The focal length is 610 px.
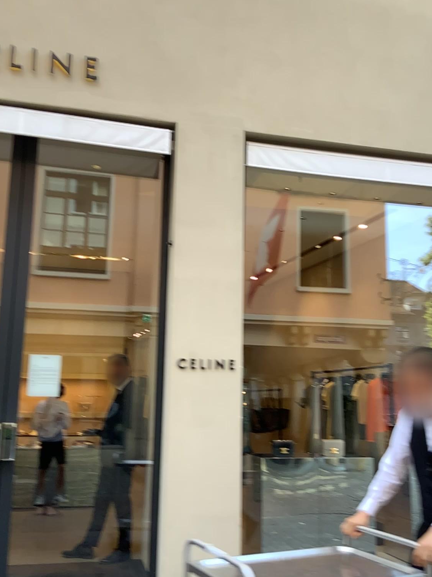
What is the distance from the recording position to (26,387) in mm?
4460

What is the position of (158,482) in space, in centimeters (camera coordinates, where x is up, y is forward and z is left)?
(-135, 426, 40)

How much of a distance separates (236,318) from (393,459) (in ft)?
6.31

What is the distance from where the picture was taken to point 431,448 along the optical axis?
272cm

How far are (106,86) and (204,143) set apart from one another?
0.87 m

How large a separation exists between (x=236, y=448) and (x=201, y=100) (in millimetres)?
2728

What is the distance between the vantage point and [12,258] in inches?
179

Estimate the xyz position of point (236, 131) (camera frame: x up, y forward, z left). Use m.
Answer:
(1.24, 4.88, -0.16)

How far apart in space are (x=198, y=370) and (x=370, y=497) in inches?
70.2

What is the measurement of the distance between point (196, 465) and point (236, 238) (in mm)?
1701

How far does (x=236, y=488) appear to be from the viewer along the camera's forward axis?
14.3ft

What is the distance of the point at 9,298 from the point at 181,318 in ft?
4.08

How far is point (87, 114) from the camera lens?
4526 millimetres

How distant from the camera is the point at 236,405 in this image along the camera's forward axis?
4479 mm

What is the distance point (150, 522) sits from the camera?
4.24 meters

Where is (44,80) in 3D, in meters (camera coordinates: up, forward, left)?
(1.57, 4.70, 1.30)

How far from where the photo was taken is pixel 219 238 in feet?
15.2

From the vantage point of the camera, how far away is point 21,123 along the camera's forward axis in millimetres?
4422
